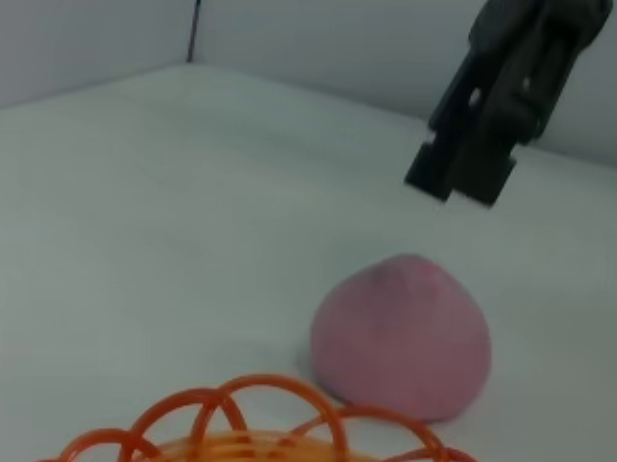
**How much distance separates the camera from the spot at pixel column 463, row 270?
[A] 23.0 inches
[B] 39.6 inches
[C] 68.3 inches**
[A] 23.0 inches

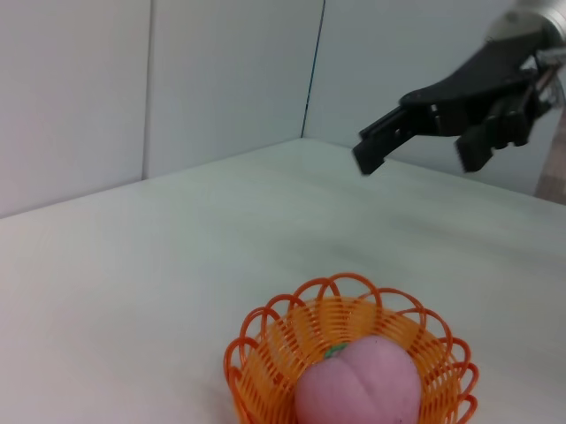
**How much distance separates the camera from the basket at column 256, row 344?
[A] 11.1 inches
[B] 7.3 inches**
[A] 11.1 inches

